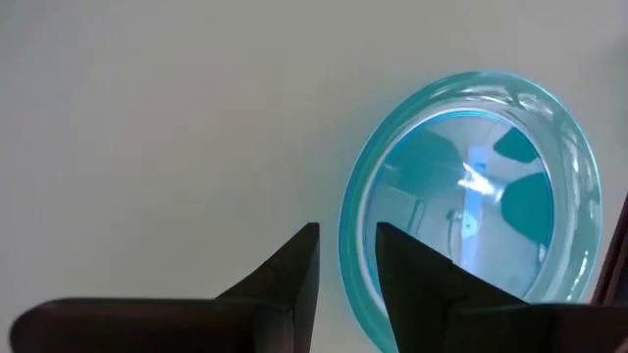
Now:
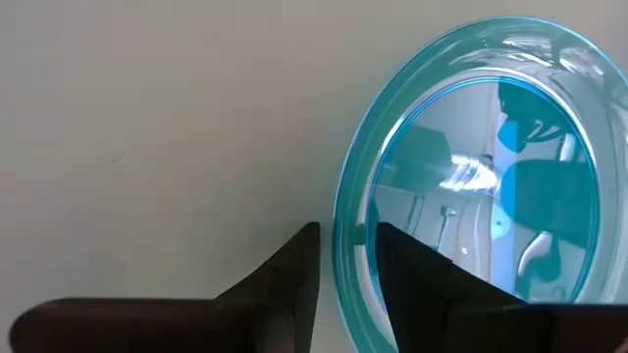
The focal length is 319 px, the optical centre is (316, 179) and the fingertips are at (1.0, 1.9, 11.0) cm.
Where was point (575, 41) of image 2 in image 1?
[531, 90]
